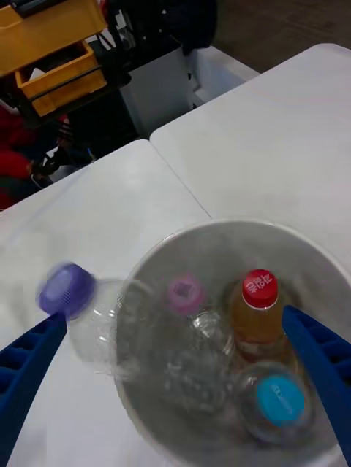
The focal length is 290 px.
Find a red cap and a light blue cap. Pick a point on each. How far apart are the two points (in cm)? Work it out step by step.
Red cap: at (260, 288), depth: about 25.4 cm
Light blue cap: at (281, 399), depth: about 20.3 cm
Offset in the image plane: about 7.0 cm
Depth offset = 25.4 - 20.3 = 5.1 cm
Straight-line distance = sqrt(offset in the image plane^2 + depth offset^2) = sqrt(7.0^2 + 5.1^2) = 8.7 cm
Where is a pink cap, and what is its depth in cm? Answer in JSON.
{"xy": [183, 292], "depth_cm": 26.7}
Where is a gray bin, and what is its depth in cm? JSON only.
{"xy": [219, 240], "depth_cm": 30.7}
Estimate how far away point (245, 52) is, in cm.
270.1
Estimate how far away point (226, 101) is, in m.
0.793
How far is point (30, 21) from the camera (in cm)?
93.6
